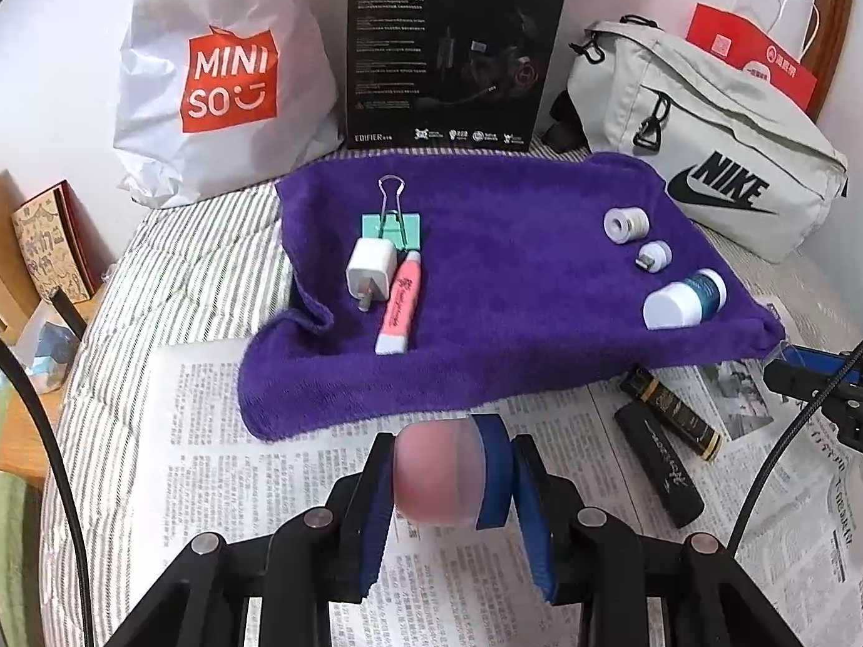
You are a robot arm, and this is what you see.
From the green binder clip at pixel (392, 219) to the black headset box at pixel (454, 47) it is 20.9 cm.
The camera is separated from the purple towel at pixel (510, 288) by 25.8 cm.
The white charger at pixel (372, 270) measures 2.8 cm across.
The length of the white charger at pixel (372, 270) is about 4.4 cm.
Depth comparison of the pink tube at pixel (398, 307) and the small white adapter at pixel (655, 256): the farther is the small white adapter.
